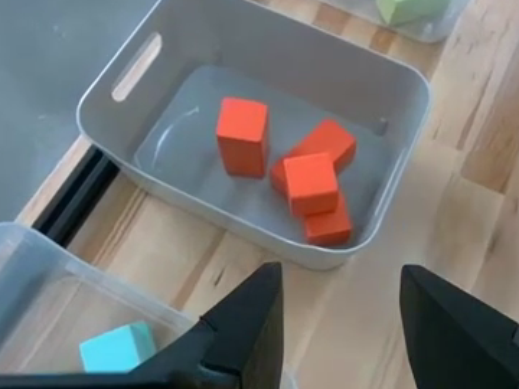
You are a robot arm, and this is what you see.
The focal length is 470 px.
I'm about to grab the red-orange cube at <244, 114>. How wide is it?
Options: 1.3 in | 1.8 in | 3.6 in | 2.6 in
1.3 in
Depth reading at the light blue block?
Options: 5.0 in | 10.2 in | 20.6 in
10.2 in
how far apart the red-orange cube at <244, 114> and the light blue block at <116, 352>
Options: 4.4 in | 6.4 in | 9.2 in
6.4 in
